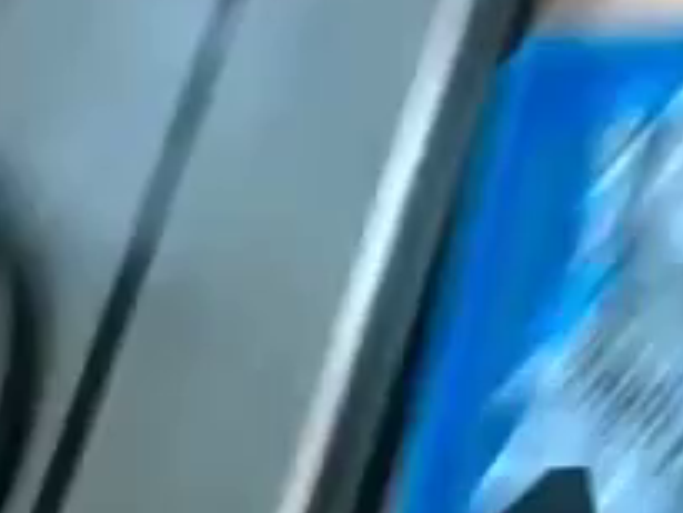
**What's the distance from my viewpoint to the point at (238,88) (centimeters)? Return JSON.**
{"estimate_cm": 192}

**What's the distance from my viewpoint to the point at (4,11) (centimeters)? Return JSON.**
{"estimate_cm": 248}

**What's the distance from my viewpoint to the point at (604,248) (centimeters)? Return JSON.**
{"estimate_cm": 29}

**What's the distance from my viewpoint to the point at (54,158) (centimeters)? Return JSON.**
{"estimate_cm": 219}

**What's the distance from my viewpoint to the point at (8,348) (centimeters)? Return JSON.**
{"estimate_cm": 204}

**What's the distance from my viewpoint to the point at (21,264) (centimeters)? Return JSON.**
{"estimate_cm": 211}

